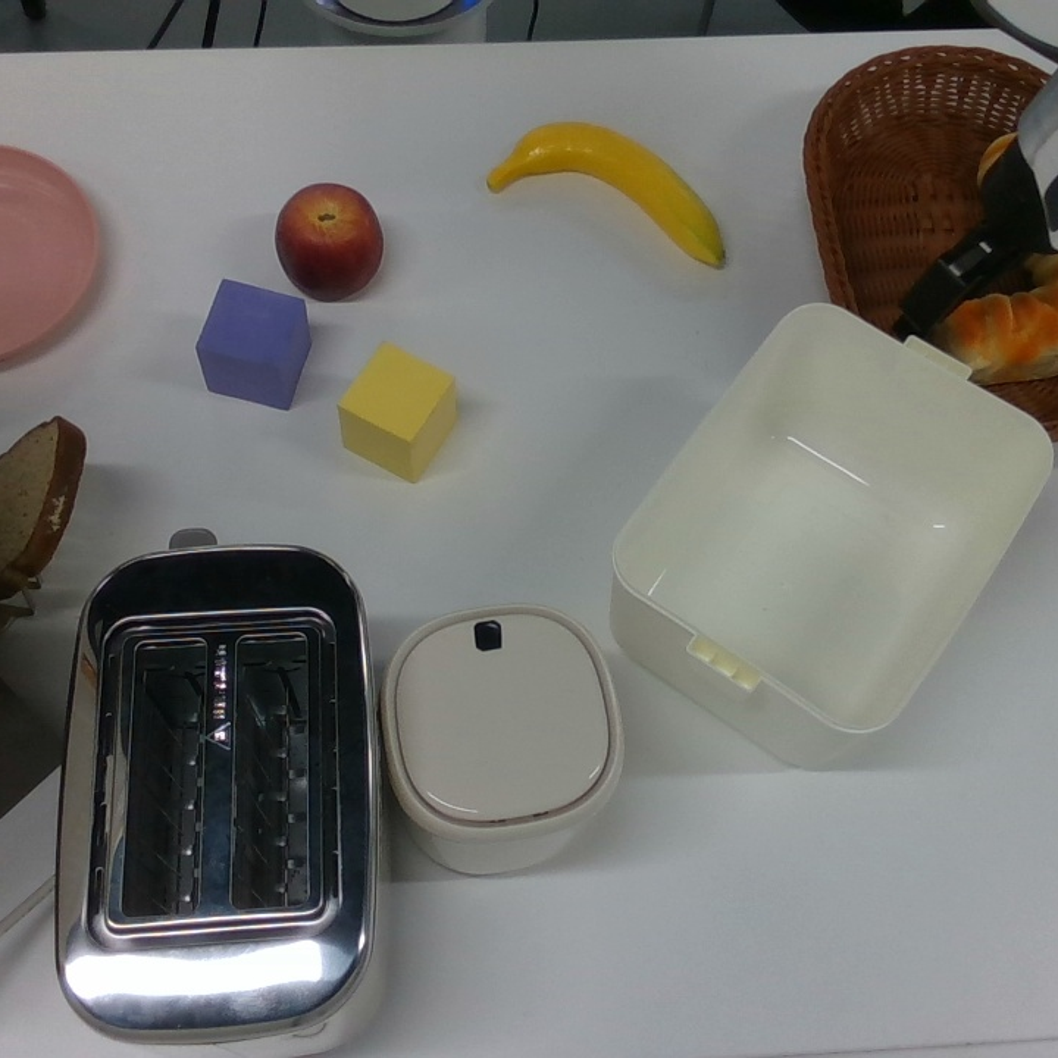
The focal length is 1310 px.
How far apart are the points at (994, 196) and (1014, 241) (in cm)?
3.1
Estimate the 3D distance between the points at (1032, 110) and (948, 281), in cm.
11.3
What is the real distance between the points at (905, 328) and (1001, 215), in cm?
11.6
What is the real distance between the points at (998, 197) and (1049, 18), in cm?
13.8
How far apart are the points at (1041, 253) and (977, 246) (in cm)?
3.9
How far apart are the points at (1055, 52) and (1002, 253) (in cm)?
16.3
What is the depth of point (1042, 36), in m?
0.708
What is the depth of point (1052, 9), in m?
0.695
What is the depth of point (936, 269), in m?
0.843
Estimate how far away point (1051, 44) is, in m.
0.709
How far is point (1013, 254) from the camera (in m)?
0.860
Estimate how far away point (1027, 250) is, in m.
0.828
